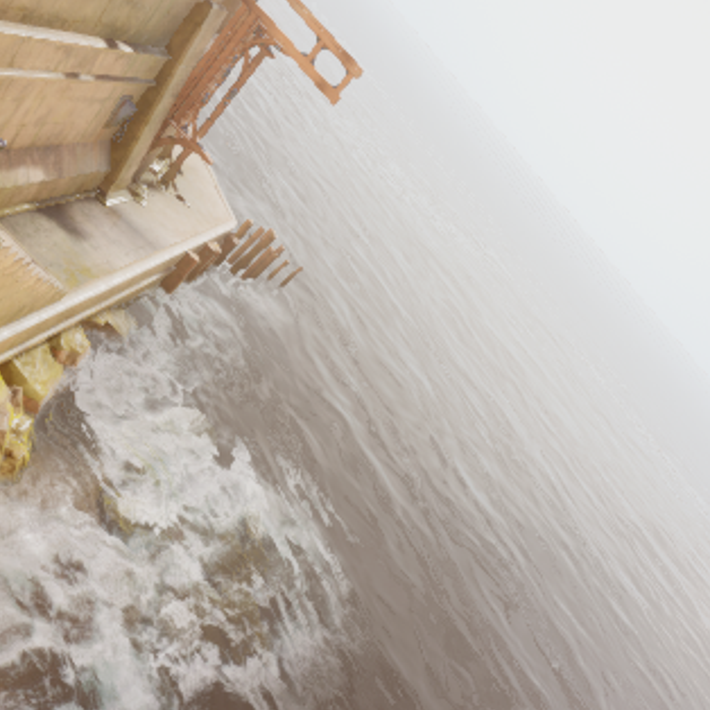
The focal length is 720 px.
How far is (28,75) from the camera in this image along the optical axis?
1300 centimetres

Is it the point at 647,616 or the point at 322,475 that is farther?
the point at 647,616

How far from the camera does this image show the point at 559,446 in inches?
2068

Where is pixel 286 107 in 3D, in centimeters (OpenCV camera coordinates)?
(-557, -1854, 5950)

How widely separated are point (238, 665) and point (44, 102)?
11.7 meters

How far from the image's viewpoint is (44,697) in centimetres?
1046

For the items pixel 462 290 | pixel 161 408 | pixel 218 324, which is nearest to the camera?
pixel 161 408

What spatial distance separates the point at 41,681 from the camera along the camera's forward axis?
1058 cm

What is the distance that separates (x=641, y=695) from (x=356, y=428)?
1812 cm

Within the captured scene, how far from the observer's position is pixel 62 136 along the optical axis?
16.3 m

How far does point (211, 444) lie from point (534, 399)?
41.9 metres

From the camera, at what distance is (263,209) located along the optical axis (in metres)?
37.7

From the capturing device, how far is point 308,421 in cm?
2514

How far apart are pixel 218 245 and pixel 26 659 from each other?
15756mm

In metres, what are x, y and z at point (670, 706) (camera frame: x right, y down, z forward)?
(14.96, 16.81, 33.11)

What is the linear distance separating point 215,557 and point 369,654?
5.72 meters

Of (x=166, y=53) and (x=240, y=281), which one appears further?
(x=240, y=281)

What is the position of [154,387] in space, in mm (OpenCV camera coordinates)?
(-5500, 992, 19545)

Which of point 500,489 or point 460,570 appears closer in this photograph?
point 460,570

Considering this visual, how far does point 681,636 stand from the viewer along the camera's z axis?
43.0 m

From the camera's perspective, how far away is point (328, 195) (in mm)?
50554

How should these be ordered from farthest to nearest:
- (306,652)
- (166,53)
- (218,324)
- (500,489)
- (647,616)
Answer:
(647,616) > (500,489) > (218,324) > (166,53) > (306,652)

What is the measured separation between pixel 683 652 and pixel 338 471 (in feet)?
95.6
